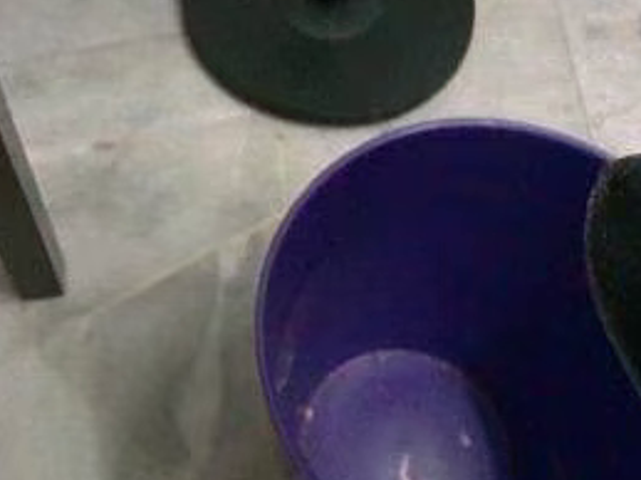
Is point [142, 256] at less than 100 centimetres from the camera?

Yes

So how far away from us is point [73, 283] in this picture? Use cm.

About 84.7 centimetres

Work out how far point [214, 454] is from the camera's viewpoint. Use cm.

About 81.0 centimetres

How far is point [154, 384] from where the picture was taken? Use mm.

About 825 millimetres

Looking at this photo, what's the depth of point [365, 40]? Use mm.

About 948 millimetres

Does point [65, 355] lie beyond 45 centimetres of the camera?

Yes

